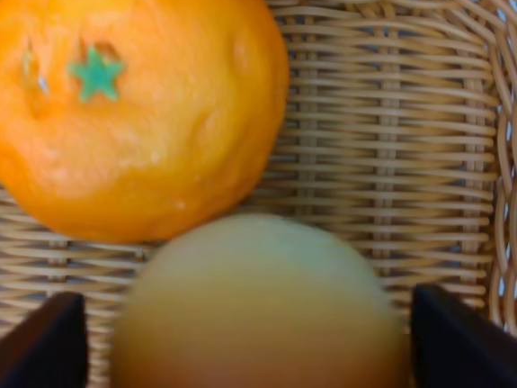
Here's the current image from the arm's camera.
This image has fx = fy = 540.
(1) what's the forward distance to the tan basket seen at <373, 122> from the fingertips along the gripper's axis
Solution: 6.3 centimetres.
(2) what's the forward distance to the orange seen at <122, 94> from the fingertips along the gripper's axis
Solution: 0.6 centimetres.
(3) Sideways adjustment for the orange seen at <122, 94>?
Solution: Left by 2.6 centimetres.
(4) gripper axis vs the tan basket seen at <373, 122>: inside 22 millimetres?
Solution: No.
